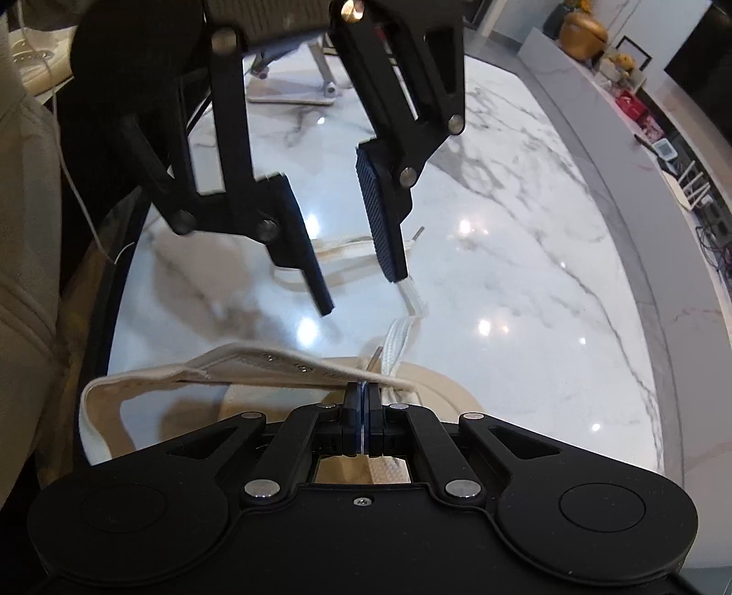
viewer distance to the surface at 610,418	27.8 centimeters.
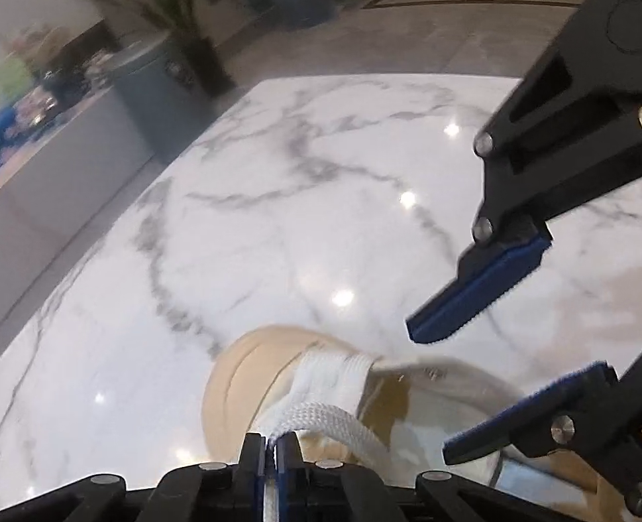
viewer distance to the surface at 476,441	14.3 centimeters.
